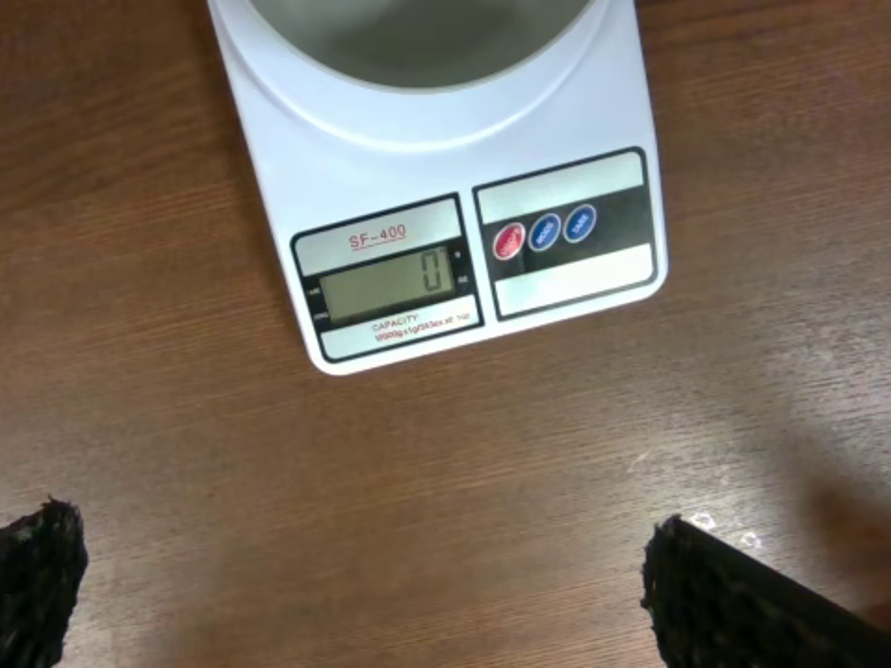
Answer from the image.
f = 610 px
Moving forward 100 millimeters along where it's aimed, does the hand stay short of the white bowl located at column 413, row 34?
yes
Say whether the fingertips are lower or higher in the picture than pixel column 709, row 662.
higher
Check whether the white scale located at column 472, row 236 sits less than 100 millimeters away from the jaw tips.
no
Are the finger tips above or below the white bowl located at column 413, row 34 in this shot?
below
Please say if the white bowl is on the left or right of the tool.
right
